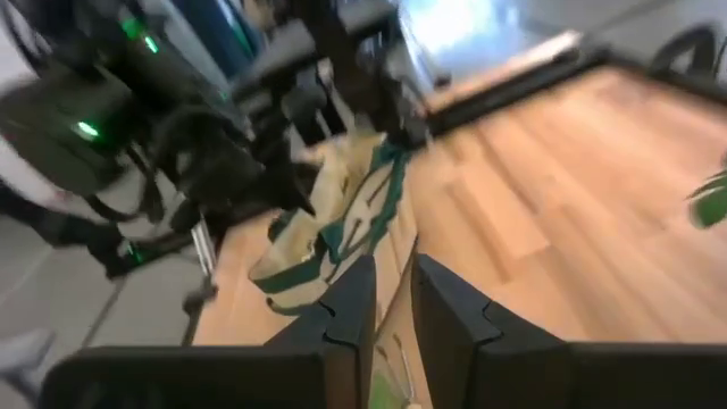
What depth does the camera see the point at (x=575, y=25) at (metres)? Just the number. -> 2.642
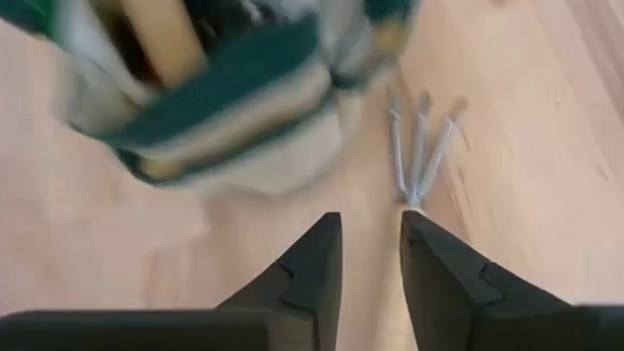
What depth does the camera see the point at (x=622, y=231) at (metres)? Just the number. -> 0.213
